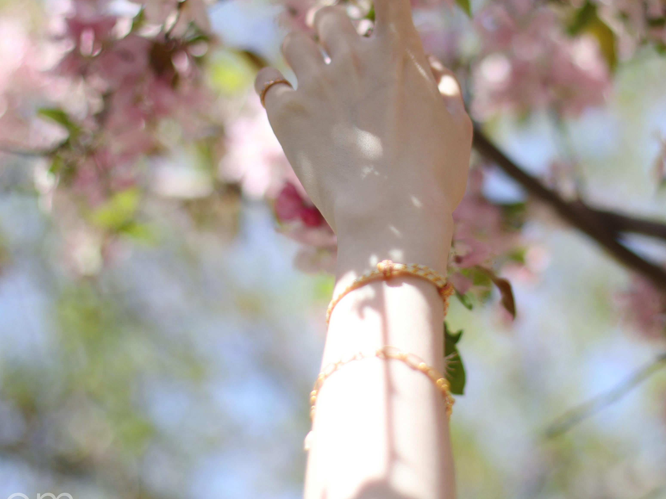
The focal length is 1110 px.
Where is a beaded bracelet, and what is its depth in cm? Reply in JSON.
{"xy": [390, 357], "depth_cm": 50.9}
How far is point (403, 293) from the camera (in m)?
0.527
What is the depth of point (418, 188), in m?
0.556
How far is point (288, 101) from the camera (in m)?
0.593
